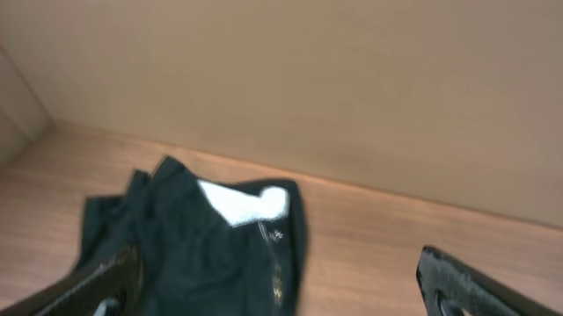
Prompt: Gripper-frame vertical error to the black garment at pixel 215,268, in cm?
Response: Down 19.7 centimeters.

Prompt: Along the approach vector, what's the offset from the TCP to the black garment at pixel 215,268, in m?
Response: 0.178 meters.

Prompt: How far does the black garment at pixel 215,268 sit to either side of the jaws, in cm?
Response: Left 7.9 centimeters.

